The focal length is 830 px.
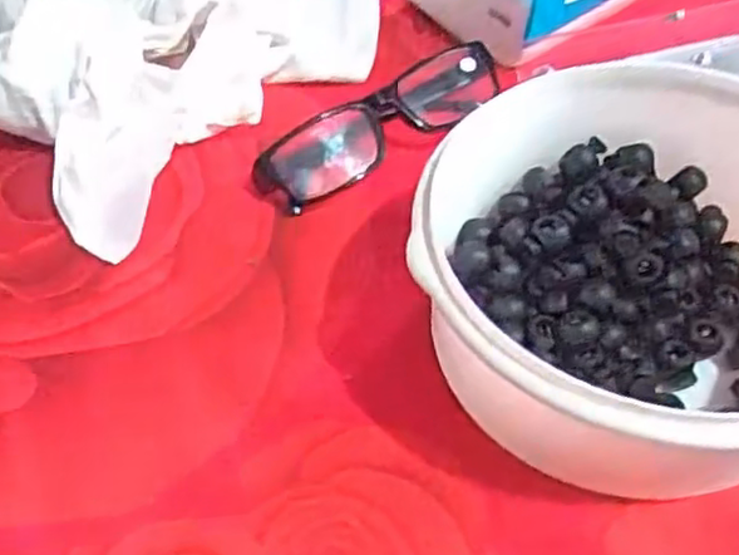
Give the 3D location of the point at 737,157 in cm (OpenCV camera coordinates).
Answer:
(14.6, -4.7, 35.3)

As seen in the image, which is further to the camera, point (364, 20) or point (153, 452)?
point (364, 20)

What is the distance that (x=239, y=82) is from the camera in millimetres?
412

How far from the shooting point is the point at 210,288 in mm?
366

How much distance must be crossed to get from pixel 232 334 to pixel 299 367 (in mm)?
33

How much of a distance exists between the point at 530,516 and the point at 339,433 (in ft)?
0.25

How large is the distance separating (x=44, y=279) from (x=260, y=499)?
0.474 ft

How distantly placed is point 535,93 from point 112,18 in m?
0.22

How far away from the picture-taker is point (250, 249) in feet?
1.25

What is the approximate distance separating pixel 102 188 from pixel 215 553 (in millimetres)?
181

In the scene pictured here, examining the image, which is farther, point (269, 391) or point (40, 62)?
point (40, 62)

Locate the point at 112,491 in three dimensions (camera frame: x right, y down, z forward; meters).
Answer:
(-0.097, 0.081, 0.304)

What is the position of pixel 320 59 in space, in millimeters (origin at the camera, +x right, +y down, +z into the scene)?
(-27, -118, 458)

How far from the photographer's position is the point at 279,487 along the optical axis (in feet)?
1.01

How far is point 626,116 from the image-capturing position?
35.6cm

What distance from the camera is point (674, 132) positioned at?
357 millimetres

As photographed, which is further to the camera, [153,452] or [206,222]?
[206,222]

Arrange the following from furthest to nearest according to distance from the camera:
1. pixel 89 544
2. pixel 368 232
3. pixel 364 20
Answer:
1. pixel 364 20
2. pixel 368 232
3. pixel 89 544

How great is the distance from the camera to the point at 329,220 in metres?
0.39

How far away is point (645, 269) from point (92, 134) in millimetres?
252

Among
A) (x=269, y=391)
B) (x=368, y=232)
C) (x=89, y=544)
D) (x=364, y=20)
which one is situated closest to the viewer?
(x=89, y=544)

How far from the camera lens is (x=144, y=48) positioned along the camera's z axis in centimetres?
42.1

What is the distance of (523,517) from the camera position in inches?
12.09
